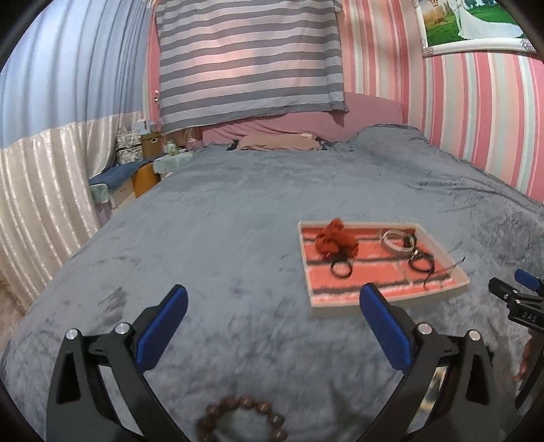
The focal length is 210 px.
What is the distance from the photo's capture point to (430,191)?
27.93 inches

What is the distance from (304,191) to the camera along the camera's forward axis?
0.738 metres

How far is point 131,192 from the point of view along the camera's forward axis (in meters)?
1.578

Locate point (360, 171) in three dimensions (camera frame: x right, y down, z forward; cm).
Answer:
(46.4, -27.4, 101.4)

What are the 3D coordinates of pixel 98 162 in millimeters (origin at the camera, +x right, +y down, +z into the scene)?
(-1593, -554, 1366)

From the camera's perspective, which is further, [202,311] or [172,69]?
[172,69]

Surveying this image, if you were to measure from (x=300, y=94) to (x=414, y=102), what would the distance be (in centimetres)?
114.6

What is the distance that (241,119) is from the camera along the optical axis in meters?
1.719

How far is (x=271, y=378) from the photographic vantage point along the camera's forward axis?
200 millimetres

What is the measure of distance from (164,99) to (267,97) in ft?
3.296

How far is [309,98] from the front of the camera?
5.341 feet

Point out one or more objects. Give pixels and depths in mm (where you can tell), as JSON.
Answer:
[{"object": "clear bangle", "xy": [396, 239]}, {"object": "grey bedspread", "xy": [221, 221], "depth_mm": 548}, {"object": "small table", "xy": [173, 163], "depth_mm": 1677}, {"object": "shallow tray", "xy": [452, 287]}, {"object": "striped cloth", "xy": [248, 61], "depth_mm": 1449}, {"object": "black hair tie", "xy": [341, 268]}]

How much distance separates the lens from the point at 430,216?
565 millimetres

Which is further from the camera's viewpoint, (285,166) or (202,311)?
(285,166)

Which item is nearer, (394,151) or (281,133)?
(394,151)

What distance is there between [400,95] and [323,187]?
190.2 cm

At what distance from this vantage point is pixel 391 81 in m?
1.585

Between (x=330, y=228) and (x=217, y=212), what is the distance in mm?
341
